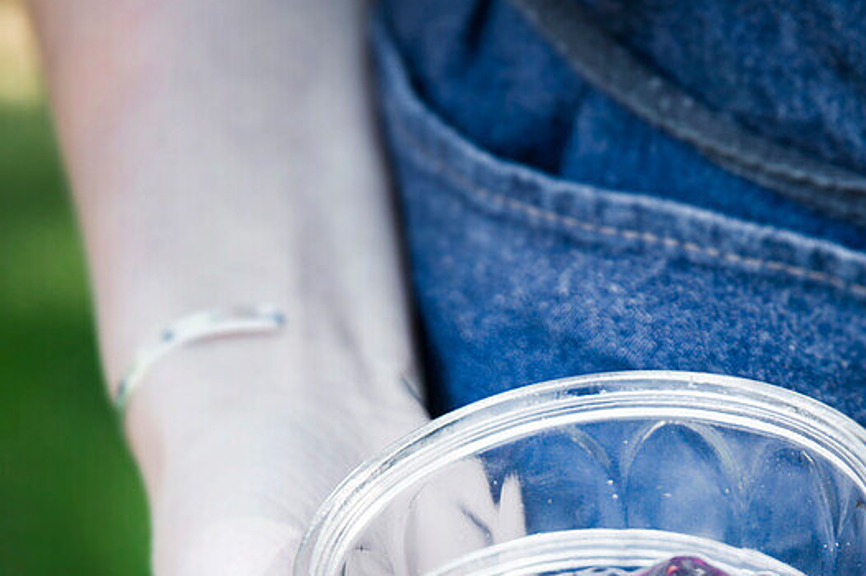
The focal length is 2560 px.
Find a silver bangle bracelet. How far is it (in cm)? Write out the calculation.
Position in the image: (196, 333)
Edge pixels: (112, 395), (274, 305)
Span in pixels = √((274 − 112)² + (395 − 305)²) = 185 px
Actual span ≈ 3.6 cm
Distance = focal length × actual span ÷ span in pixels = 2560 × 3.6 ÷ 185 = 49.8 cm
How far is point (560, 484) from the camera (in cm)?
42.8
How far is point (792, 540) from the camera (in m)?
0.415
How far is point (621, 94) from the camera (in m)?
0.458
